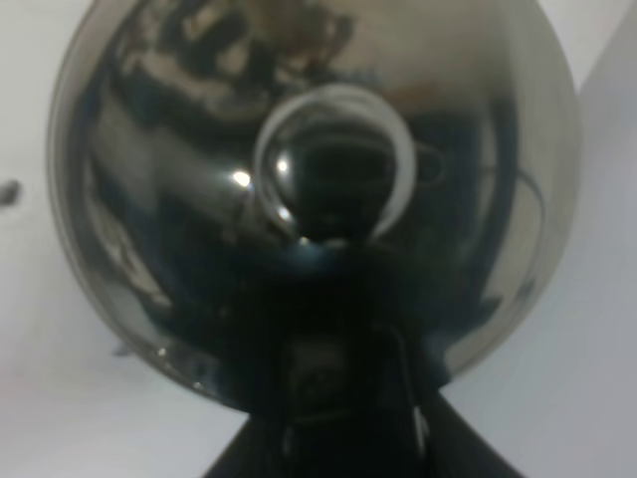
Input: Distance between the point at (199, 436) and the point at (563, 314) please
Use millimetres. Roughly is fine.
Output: approximately 230mm
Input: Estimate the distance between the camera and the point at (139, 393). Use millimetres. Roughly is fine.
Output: approximately 297mm
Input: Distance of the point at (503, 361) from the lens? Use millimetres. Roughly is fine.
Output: approximately 399mm
